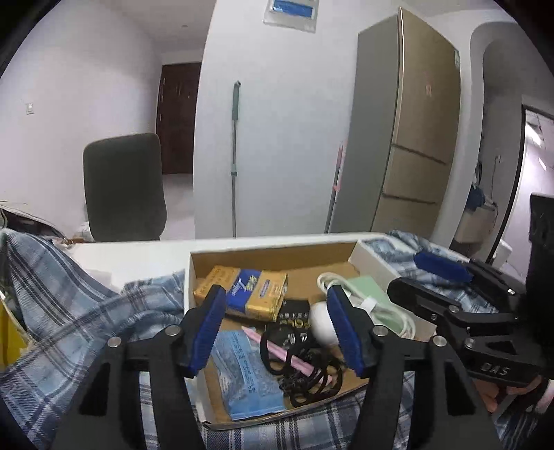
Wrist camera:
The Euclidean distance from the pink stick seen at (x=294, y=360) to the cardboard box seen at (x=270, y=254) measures 5.6 inches.
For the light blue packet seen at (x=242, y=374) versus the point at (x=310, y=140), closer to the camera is the light blue packet seen at (x=242, y=374).
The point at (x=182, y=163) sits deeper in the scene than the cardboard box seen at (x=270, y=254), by 126.5 inches.
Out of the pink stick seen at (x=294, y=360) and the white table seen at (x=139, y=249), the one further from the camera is the white table.
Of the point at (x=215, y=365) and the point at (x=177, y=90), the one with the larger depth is the point at (x=177, y=90).
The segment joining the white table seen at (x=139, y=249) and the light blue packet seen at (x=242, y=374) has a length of 10.4 inches.
